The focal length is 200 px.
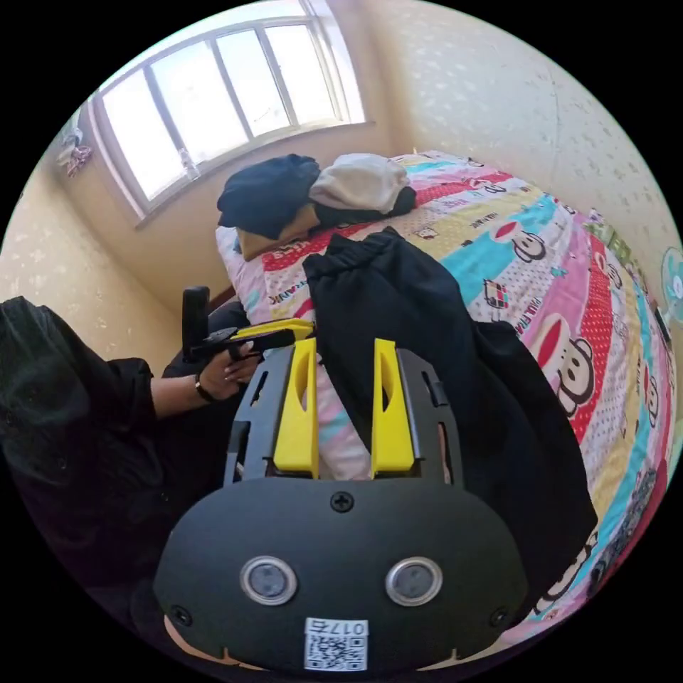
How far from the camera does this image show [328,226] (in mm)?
556

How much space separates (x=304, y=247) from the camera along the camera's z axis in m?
0.520

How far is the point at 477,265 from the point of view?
15.01 inches

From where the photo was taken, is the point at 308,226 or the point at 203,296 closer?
the point at 203,296

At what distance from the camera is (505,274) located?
0.357 metres

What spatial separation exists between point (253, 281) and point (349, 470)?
49.7 cm

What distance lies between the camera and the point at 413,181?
70.0cm

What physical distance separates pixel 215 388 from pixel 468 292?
0.506m

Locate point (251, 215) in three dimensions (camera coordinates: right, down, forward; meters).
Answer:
(-0.258, -0.374, 0.459)

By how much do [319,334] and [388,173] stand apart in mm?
559

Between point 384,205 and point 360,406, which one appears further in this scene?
point 384,205

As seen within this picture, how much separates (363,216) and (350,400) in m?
0.539

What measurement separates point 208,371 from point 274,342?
13.0 cm

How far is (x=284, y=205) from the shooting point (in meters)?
0.462

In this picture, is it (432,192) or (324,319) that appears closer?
(324,319)

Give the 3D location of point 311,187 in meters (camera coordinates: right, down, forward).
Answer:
(-0.087, -0.462, 0.462)

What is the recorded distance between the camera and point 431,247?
43.1cm

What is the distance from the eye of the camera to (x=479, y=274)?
0.368 m

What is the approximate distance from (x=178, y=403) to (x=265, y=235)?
498 mm

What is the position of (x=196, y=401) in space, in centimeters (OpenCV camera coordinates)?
(-26.4, 9.7, 29.8)

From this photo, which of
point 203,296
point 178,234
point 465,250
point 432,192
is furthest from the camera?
point 178,234

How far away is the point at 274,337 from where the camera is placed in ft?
0.889

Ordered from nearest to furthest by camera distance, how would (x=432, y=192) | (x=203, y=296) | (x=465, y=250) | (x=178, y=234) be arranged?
(x=203, y=296), (x=465, y=250), (x=432, y=192), (x=178, y=234)
